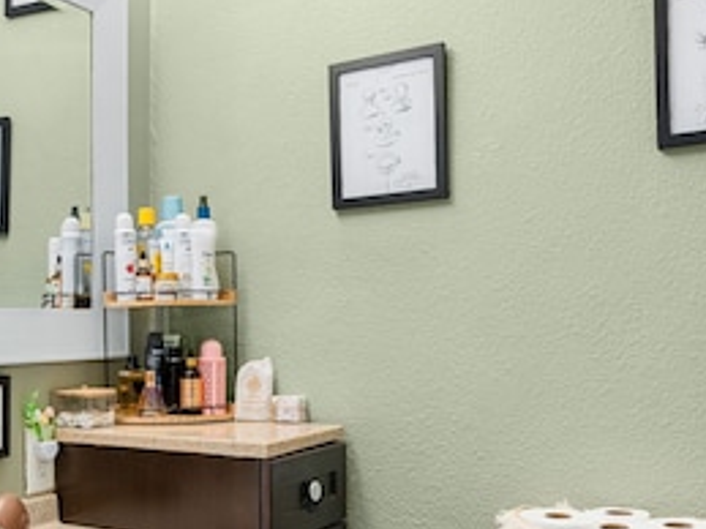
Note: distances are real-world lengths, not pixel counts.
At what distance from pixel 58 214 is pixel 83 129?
0.69 feet

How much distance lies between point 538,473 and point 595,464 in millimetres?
104

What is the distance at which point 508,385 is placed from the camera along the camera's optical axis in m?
1.76

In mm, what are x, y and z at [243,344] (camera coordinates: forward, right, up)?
(2006, -254, -185)

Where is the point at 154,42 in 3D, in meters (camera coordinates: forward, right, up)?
(2.16, -0.49, 0.54)

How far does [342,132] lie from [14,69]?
692mm

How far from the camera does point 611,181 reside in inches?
67.1

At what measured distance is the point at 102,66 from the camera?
198 cm

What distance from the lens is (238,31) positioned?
206 centimetres

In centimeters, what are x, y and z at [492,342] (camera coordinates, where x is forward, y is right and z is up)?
(178, 26, -15)

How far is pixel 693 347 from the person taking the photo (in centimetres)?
164

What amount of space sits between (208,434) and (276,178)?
61 cm

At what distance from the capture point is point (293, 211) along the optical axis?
197 centimetres

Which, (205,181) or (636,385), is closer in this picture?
(636,385)

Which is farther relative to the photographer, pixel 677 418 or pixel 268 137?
pixel 268 137

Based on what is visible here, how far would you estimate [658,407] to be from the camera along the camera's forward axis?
1.65 m

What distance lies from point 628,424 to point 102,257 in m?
1.14

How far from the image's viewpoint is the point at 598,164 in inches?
67.6

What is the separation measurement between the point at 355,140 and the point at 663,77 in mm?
582

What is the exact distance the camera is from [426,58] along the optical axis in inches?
72.9

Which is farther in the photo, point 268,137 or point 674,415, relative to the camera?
point 268,137
